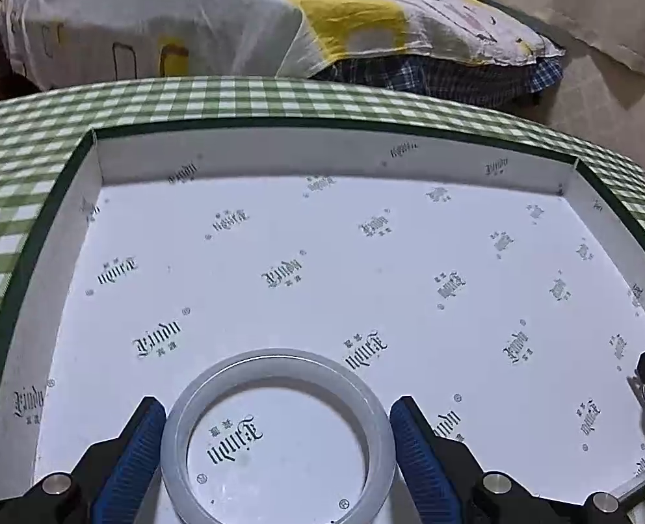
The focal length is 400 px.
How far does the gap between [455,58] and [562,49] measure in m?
1.02

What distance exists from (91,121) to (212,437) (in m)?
0.31

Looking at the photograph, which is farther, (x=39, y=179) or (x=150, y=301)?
(x=39, y=179)

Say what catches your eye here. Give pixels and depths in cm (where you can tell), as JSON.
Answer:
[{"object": "bed", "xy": [279, 21], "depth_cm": 39.6}, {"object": "pale white bangle", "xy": [182, 468]}, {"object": "shallow white-lined box", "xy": [39, 247], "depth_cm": 12.4}]

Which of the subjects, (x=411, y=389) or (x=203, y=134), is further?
(x=203, y=134)

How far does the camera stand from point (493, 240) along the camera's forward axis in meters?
0.21

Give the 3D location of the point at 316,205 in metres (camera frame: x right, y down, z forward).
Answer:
(-0.003, -0.029, 0.208)

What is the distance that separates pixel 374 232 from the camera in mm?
200

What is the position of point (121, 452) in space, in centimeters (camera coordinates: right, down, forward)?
(-4.6, 4.4, 7.7)

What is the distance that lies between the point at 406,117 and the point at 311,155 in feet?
0.61

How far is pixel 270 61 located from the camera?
42.2 cm

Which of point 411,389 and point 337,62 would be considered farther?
point 337,62

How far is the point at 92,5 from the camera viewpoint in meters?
0.63

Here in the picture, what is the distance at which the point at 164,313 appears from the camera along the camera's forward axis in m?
0.15

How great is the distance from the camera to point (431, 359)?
0.15 metres

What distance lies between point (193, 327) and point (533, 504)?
0.414ft

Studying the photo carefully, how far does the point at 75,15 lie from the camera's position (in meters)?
0.68

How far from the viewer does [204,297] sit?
155 millimetres
